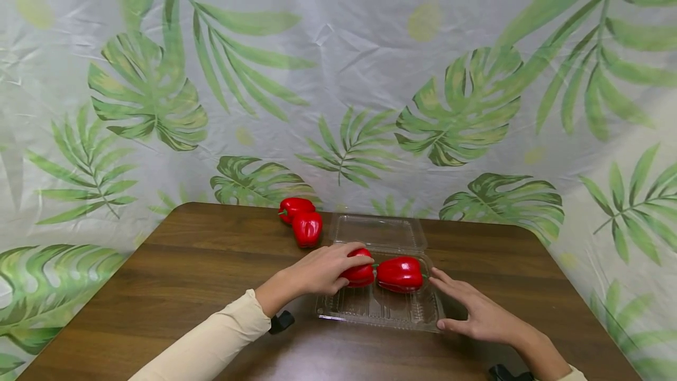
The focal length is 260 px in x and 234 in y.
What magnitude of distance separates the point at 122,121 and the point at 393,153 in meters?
0.576

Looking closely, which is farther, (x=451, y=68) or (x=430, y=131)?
(x=430, y=131)

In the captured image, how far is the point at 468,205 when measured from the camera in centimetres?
67.0

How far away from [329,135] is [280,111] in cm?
11.3

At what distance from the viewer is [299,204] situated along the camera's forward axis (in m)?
0.673

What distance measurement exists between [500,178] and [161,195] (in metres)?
0.844

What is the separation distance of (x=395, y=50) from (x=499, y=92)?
0.212m

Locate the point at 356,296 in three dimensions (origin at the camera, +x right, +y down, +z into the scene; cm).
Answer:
(4.8, 23.7, 52.4)

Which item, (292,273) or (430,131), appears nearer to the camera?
(292,273)

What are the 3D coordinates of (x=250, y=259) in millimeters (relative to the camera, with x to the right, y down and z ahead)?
(-193, 173, 595)

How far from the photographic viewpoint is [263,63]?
18.23 inches

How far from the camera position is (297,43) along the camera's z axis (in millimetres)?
431

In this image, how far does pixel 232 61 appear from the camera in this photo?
1.539 feet

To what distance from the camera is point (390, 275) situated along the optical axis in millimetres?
512

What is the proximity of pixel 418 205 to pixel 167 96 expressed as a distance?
640 millimetres

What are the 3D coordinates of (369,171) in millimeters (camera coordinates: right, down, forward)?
(85, -55, 616)

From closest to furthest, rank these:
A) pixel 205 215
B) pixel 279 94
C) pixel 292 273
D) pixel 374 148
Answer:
1. pixel 292 273
2. pixel 279 94
3. pixel 374 148
4. pixel 205 215

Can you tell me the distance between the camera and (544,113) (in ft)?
1.552

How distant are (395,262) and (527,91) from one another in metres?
0.425

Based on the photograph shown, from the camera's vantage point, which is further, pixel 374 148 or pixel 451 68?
pixel 374 148

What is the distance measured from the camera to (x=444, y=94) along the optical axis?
47.5cm

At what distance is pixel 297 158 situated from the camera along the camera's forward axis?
60.4cm

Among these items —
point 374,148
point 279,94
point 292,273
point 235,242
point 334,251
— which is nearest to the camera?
point 292,273
